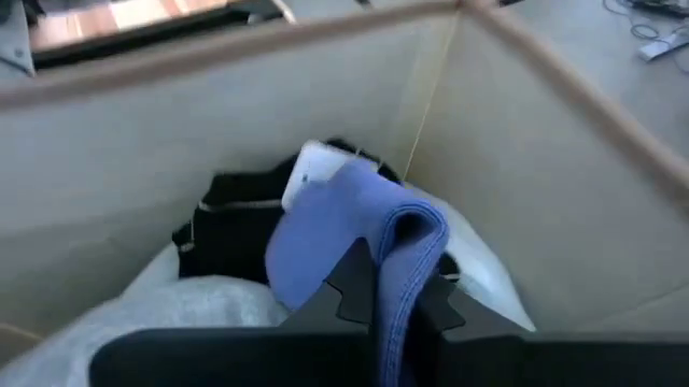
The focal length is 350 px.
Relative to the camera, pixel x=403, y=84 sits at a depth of 18.6 cm.
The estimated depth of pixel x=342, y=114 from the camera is 18.5 cm.
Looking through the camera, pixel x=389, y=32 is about 15.7 cm away.
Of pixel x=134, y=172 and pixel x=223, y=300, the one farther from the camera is pixel x=134, y=172.
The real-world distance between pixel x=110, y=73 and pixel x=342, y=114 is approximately 10.3 cm.
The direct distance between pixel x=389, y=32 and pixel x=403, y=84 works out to 3.4 cm.
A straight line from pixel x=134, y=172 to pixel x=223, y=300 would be 7.7 cm long.
